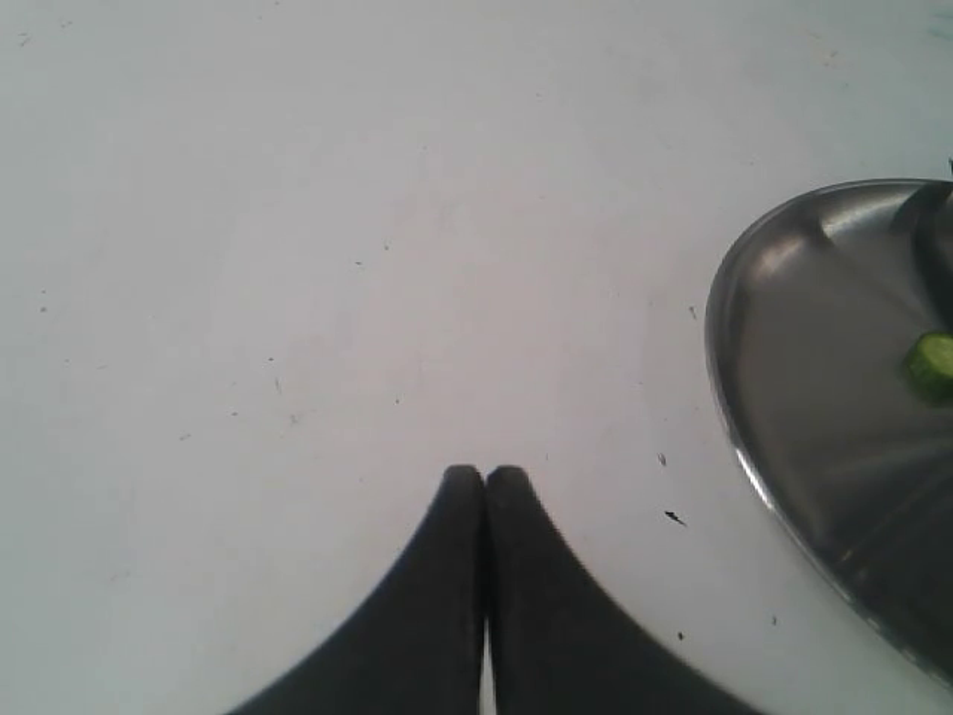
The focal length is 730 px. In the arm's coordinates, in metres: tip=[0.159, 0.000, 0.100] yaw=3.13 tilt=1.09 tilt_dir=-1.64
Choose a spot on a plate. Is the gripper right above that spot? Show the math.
Plate: at (775, 386)
Spot straight below the gripper: (437, 698)
Error right in the picture ≈ 0.123 m
Error up in the picture ≈ 0.111 m
Picture right, in the arm's axes = (cos(yaw), sin(yaw)) = (cos(3.13), sin(3.13)) = (-1.000, 0.012)
Picture up, in the arm's axes = (-sin(yaw), cos(yaw)) = (-0.012, -1.000)
Move = error right * picture right + error up * picture up = 0.123 * (-1.000, 0.012) + 0.111 * (-0.012, -1.000) = (-0.124, -0.110) m
New position = tip + move = (0.159, 0.000) + (-0.124, -0.110) = (0.035, -0.110) m
Length of the move = sqrt((-0.124)^2 + (-0.110)^2) = 0.166 m
Lined up (within 0.02 m)? 0.166 >= 0.02, so no
